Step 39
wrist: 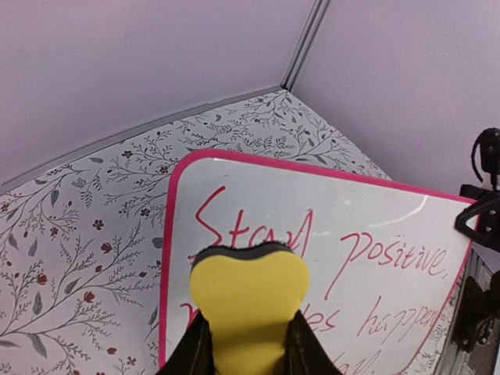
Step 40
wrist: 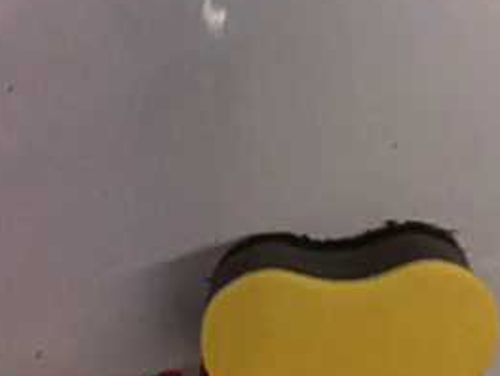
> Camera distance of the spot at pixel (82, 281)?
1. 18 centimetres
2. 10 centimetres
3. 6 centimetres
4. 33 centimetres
2
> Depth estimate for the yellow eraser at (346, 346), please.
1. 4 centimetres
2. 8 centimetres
2
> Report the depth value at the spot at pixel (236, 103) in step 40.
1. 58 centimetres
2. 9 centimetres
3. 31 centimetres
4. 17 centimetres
2
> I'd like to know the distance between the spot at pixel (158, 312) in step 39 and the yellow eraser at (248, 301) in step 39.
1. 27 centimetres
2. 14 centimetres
1
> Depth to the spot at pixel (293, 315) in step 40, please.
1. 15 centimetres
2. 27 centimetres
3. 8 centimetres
3
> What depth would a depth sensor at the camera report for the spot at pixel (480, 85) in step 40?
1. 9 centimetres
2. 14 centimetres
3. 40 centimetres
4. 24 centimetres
1
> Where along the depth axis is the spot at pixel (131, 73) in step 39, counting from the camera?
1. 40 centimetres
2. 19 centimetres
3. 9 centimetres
1
